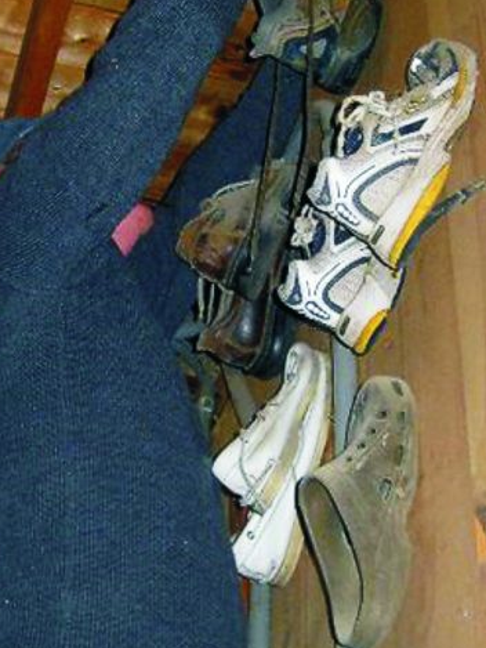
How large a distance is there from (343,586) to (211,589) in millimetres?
180

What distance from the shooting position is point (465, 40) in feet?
5.50

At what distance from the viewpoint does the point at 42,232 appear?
1519 mm

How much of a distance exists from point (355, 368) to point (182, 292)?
0.44 metres

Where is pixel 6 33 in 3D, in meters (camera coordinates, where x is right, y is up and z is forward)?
(-0.59, 0.73, 2.85)

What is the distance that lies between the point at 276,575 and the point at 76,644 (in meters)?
0.64

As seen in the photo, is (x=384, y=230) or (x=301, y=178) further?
(x=301, y=178)

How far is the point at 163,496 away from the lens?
147cm

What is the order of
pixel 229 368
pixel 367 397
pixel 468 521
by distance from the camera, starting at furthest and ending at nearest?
1. pixel 229 368
2. pixel 367 397
3. pixel 468 521

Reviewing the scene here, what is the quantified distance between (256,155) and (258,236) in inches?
14.3

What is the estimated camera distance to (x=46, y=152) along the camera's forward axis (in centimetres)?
152

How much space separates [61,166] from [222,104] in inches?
60.3

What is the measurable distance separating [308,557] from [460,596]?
2.11 ft

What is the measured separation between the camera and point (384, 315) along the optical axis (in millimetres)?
1673

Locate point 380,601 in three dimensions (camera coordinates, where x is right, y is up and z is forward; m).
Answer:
(0.17, -0.34, 1.43)

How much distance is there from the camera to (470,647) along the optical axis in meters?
1.28

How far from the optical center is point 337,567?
1530mm

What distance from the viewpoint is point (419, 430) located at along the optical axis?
155cm

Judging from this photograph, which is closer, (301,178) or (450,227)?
(450,227)

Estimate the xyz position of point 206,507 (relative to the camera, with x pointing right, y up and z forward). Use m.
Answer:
(-0.05, -0.24, 1.52)

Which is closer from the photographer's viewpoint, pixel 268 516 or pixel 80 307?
pixel 80 307

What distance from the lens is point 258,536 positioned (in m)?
1.88

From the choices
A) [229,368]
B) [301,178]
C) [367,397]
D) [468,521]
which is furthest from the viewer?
[229,368]
